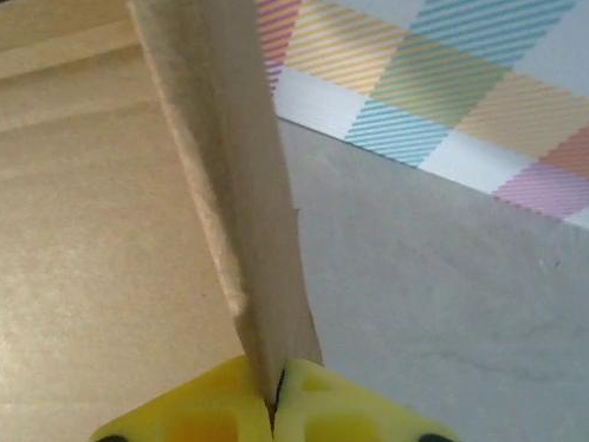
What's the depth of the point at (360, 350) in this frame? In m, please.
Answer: It's roughly 0.440 metres from the lens.
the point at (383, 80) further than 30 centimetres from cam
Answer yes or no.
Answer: yes
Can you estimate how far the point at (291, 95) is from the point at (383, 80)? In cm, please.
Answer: Around 9.9 centimetres, point to point.
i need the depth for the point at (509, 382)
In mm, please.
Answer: Around 462 millimetres.
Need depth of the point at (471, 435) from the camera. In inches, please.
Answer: Its depth is about 17.2 inches.
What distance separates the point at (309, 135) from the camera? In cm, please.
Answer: The camera is 51.0 centimetres from the point at (309, 135).
